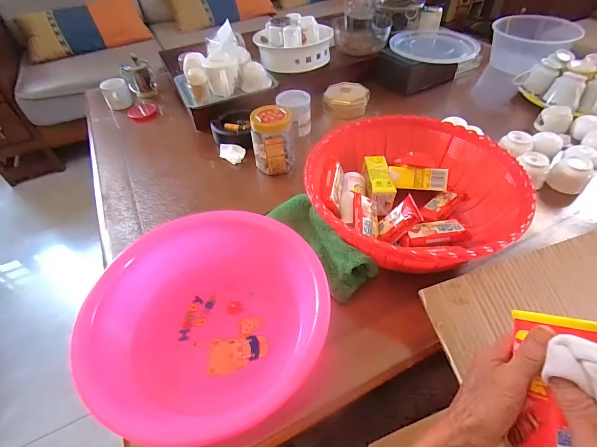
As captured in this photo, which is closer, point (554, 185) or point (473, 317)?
point (473, 317)

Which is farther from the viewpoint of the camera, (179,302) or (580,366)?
(179,302)

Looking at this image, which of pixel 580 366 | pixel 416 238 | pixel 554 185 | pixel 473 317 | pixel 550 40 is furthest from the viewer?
pixel 550 40

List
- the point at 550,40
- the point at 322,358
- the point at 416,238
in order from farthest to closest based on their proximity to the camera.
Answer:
1. the point at 550,40
2. the point at 416,238
3. the point at 322,358

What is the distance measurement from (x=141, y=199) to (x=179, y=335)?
36.8 cm

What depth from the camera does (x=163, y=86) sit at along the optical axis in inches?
44.42

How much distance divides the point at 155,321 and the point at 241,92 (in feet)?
2.12

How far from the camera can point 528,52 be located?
1.00 m

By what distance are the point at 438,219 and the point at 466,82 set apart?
0.69 meters

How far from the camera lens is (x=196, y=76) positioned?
0.81m

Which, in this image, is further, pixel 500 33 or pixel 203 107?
pixel 500 33

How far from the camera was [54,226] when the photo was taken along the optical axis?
1613mm

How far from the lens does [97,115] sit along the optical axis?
99.8 centimetres

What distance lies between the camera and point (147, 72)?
105.0 cm

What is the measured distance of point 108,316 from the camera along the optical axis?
0.43 m

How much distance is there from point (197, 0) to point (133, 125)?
123.0 cm

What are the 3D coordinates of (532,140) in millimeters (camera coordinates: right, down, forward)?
(504, -180, 716)

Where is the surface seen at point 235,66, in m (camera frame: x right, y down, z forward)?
(-0.163, -0.406, 0.855)

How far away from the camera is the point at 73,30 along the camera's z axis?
1.63m

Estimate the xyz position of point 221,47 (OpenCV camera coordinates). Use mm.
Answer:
(-228, -523, 979)

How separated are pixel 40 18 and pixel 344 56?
1.58 m

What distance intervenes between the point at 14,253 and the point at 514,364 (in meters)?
1.88

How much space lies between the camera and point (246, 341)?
0.47 meters
